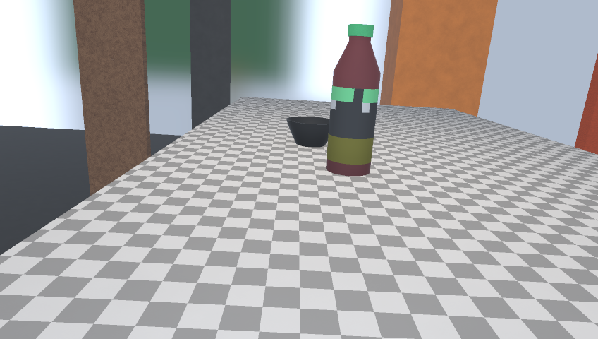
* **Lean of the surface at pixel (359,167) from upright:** 1°
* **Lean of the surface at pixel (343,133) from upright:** 0°
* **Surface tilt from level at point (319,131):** 66°
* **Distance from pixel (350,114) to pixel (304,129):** 158 mm
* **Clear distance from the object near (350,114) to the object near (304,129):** 87 mm
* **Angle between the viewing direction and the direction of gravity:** 75°
